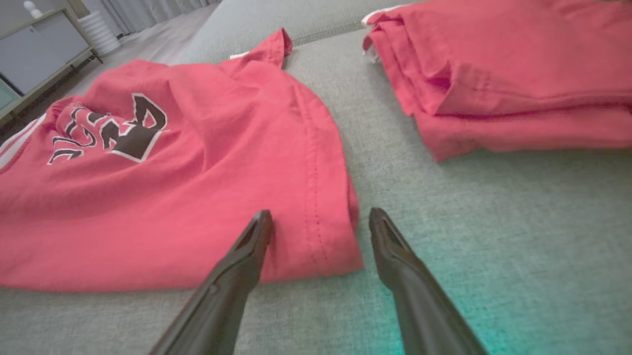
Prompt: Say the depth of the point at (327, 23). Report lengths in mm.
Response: 424 millimeters

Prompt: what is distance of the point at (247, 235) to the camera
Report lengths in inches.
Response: 4 inches

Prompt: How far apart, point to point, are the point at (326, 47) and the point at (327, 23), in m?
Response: 0.21 meters

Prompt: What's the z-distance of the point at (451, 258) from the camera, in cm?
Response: 10 centimeters

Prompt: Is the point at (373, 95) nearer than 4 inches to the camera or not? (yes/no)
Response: No

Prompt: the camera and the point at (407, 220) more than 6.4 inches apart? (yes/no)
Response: No

